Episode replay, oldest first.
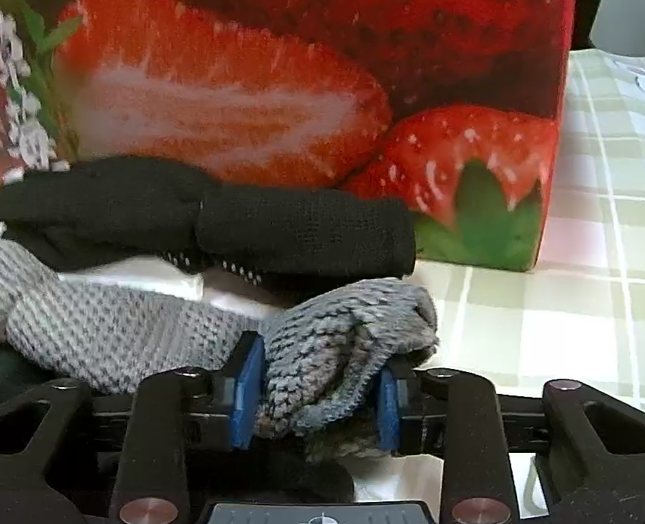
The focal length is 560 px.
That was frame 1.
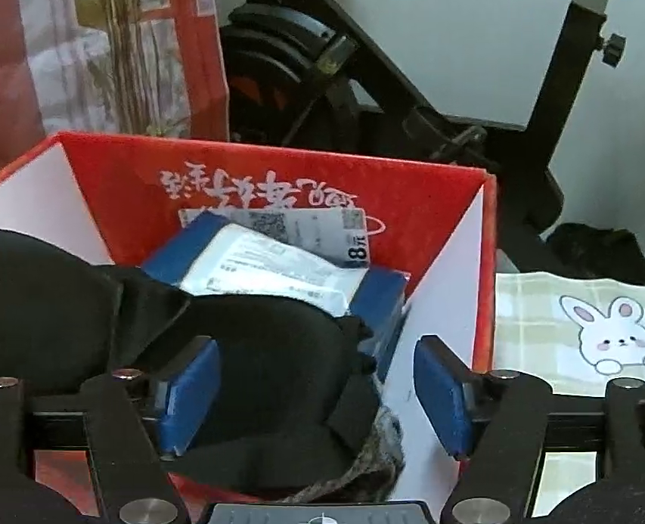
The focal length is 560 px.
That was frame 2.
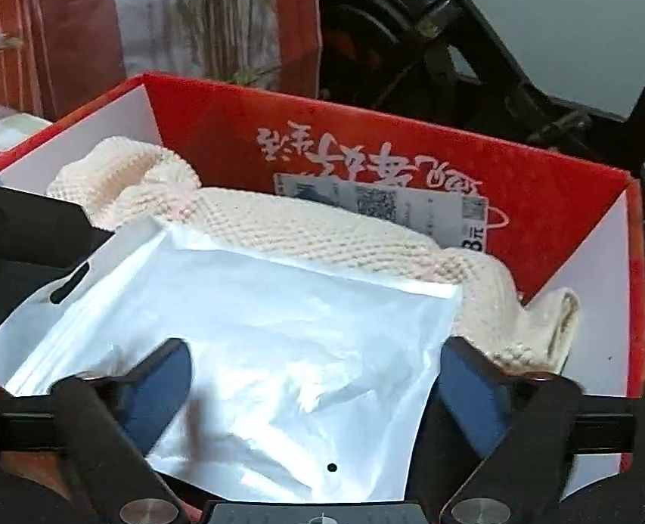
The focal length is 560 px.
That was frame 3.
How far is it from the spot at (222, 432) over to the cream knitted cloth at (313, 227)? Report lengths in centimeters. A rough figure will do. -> about 11 centimeters
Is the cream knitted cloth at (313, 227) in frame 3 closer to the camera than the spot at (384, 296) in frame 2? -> yes
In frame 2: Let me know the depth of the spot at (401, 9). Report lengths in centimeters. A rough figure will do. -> about 116 centimeters
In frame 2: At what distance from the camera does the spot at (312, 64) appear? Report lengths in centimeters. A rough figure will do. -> about 100 centimeters
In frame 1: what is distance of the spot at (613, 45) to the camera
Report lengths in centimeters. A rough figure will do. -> about 109 centimeters
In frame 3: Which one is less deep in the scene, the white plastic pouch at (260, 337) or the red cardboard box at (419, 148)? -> the white plastic pouch
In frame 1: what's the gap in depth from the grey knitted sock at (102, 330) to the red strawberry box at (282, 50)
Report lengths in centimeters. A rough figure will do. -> about 4 centimeters
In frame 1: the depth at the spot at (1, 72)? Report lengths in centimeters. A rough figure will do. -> about 24 centimeters
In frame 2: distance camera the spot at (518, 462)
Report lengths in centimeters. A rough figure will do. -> about 7 centimeters
